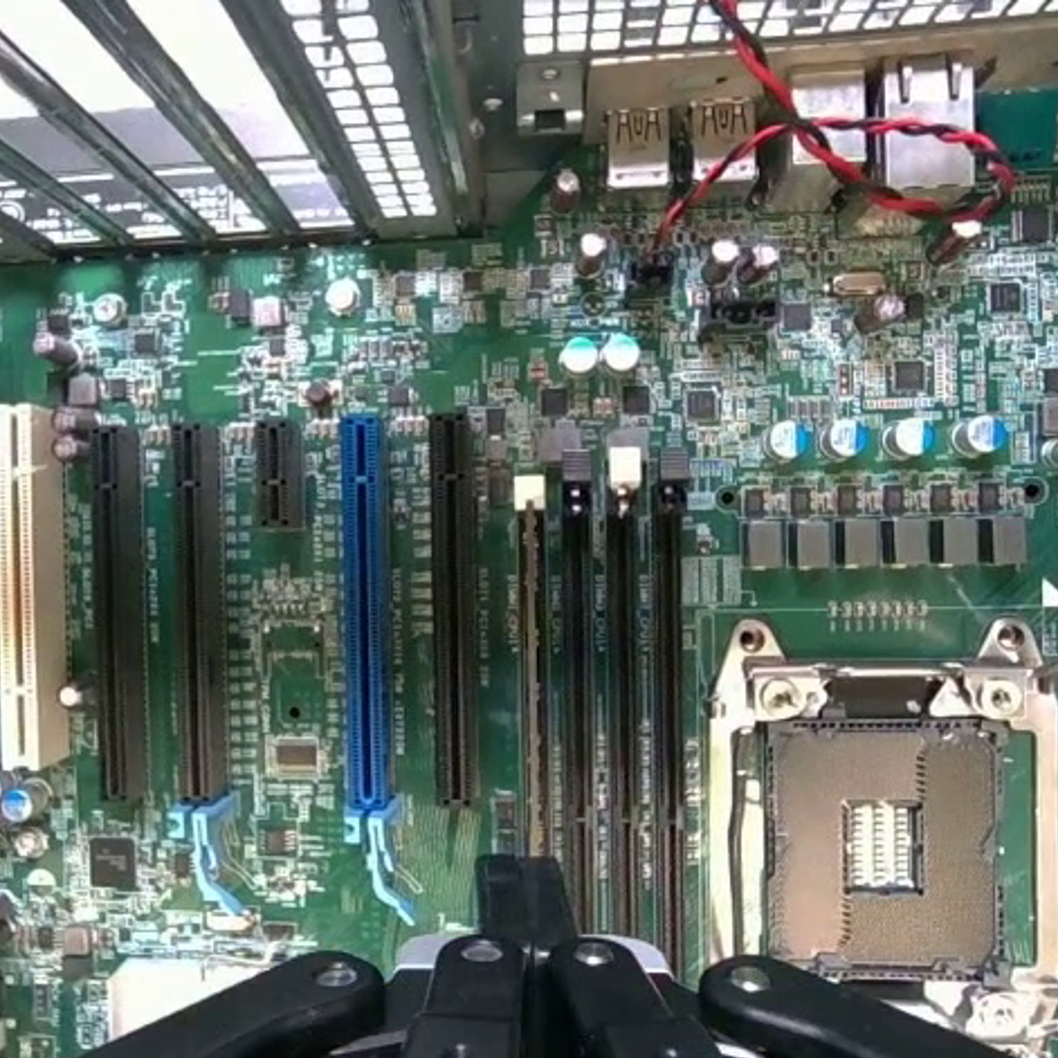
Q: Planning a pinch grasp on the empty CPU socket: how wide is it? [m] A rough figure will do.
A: 0.05 metres
